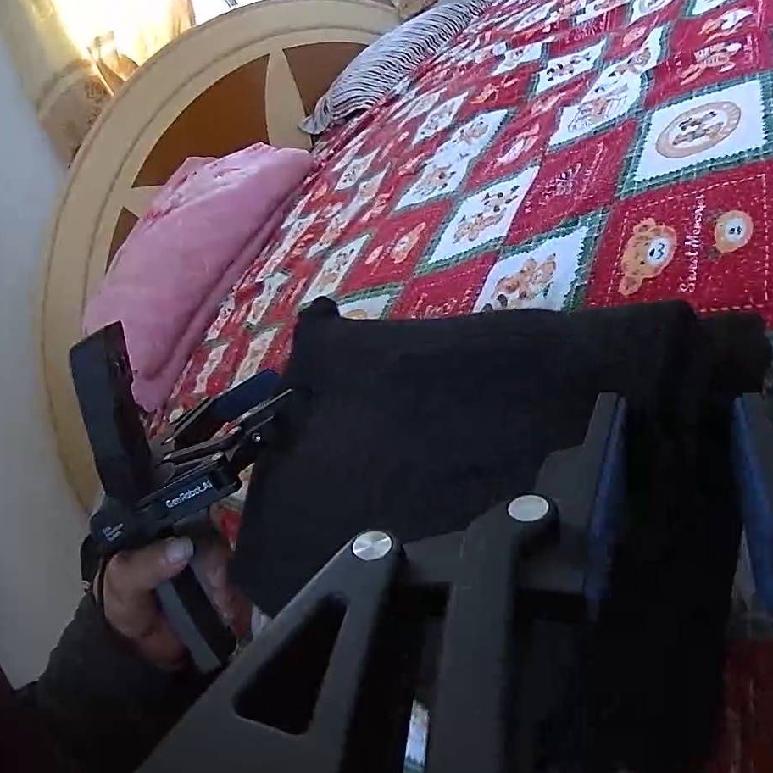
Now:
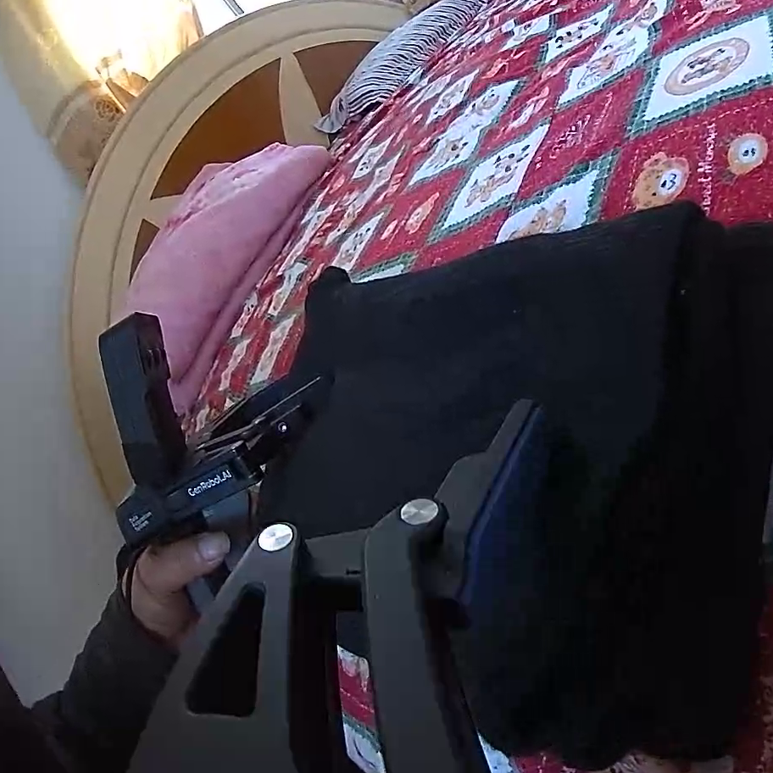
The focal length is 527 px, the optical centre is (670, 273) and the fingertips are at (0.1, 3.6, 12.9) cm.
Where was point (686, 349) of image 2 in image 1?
[671, 431]
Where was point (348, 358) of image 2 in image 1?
[340, 397]
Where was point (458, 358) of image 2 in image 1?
[451, 413]
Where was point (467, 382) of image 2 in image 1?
[458, 436]
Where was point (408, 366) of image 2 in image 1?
[404, 416]
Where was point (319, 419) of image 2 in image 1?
[300, 443]
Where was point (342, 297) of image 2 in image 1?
[332, 334]
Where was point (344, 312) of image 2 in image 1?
[335, 350]
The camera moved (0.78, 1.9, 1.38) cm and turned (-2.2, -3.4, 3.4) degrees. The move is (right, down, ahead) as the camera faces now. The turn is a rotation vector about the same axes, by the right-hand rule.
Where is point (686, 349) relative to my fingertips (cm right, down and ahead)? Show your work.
Same point in image 1: (671, 431)
Lens distortion: small
Corrected for the turn = (671, 431) rotated by (2.2, 3.4, -3.4) degrees = (711, 408)
Disparity in y = 408 − 349 = 59 px
Pixels from centre = 408 − 273 = 135 px
Depth = (focal length × move down − pixels from centre × move ahead) / disparity = (527 × 1.9 − 135 × 1.38) / 59 = (1001.3 − 186.3) / 59 = 815 / 59 = 13.8 cm
Right of the camera = (x − centre x) × depth / focal length = (686 − 670) × 13.8 / 527 = 0.4 cm
Down from the camera = (y − centre y) × depth / focal length = (349 − 273) × 13.8 / 527 = 2.0 cm
From the fingertips = (right, down, depth) − fingertips = (0.4, 2.0, 13.8) − (0.1, 3.6, 12.9) = (0.3, -1.6, 0.9) cm
Between the fingers? maybe
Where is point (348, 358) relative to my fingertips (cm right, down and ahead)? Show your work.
Same point in image 1: (340, 397)
Lens distortion: too large to triangulate
Depth by eye ≈ 21.1 cm
Right of the camera ≈ -15.1 cm
Down from the camera ≈ 4.0 cm
From the fingertips = (right, down, depth) − fingertips = (-15.1, 4.0, 21.1) − (0.1, 3.6, 12.9) = (-15.2, 0.4, 8.2) cm
Between the fingers? no
